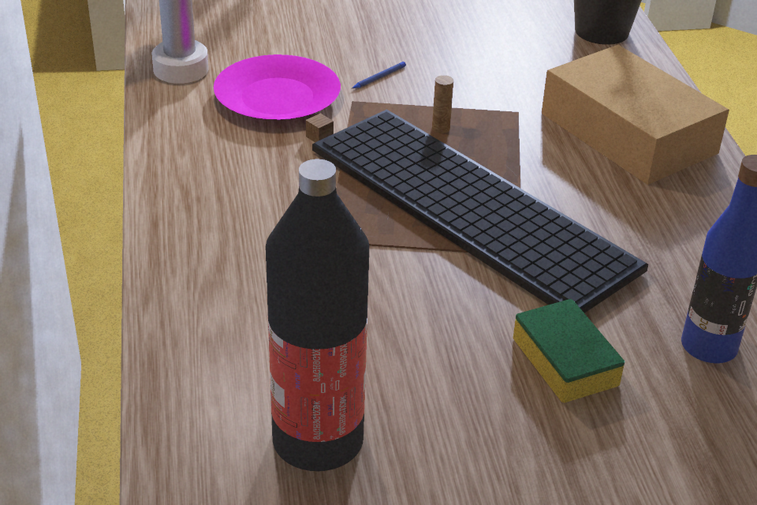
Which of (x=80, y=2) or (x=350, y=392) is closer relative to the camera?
(x=350, y=392)

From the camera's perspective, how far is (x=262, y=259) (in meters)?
1.38

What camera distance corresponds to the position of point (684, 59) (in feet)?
12.05

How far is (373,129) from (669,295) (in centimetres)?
44.5

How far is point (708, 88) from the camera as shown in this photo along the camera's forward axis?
3.54 meters

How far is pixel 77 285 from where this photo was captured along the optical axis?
276.1 centimetres

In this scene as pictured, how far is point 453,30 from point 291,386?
90.0 cm

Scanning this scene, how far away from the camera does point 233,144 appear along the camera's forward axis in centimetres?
156.7

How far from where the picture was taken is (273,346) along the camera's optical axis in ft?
3.50

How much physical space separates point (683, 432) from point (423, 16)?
0.89 metres

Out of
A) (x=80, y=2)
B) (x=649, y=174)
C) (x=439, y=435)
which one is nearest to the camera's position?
(x=439, y=435)

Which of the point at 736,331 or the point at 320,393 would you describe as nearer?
the point at 320,393

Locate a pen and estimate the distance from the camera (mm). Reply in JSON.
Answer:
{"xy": [379, 75], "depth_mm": 1704}

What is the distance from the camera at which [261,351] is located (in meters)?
1.26

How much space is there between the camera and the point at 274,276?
3.320 ft

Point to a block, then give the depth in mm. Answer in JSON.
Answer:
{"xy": [318, 128], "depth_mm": 1556}

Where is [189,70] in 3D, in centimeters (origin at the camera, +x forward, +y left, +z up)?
(166.8, 26.0, 25.0)

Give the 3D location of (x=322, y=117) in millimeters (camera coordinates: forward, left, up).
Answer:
(1575, 72, 175)

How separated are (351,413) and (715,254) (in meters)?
0.40
